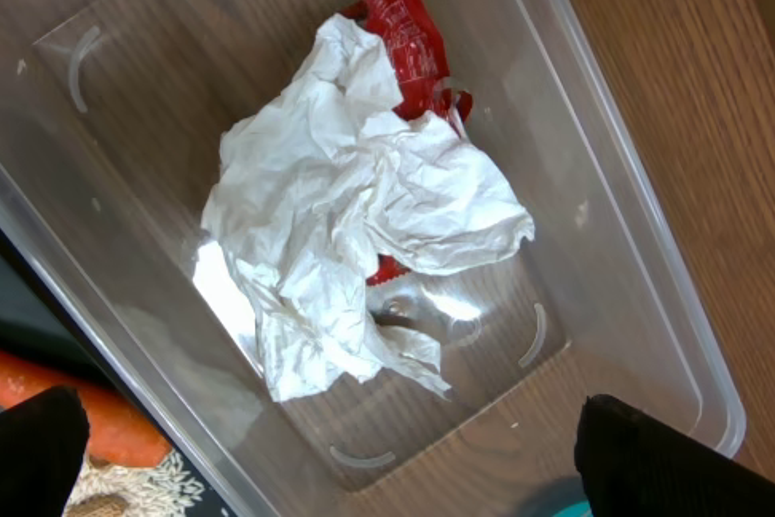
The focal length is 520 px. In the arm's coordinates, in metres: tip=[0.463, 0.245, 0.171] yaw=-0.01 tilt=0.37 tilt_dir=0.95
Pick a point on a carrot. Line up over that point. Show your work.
Carrot: pixel (0, 378)
Where the gripper would land: (266, 260)
Error right in the image ≈ -0.116 m
Error up in the image ≈ -0.053 m
Image right, in the arm's axes = (cos(yaw), sin(yaw)) = (cos(-0.01), sin(-0.01)) = (1.000, -0.010)
Image up, in the arm's axes = (-sin(yaw), cos(yaw)) = (0.010, 1.000)
Move = error right * image right + error up * image up = -0.116 * (1.000, -0.010) + (-0.053) * (0.010, 1.000) = (-0.117, -0.052) m
Target = tip + move = (0.463, 0.245) + (-0.117, -0.052) = (0.346, 0.193) m
Distance to move = sqrt((-0.117)^2 + (-0.052)^2) = 0.128 m
Lined up to begin with (within 0.02 m)? 0.128 >= 0.02, so no
